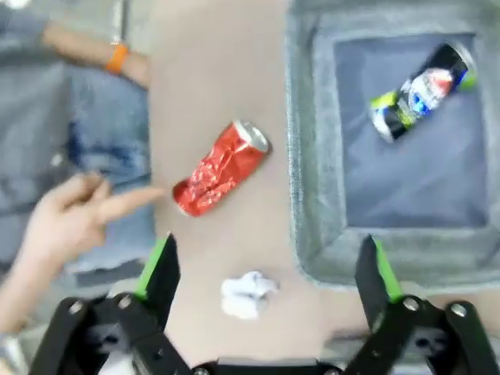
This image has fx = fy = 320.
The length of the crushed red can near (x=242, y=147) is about 13.2 centimetres.
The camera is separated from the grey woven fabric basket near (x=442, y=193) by 28.7 centimetres.
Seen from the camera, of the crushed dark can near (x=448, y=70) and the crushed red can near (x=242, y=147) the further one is the crushed red can.
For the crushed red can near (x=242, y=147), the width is 4.9 centimetres.
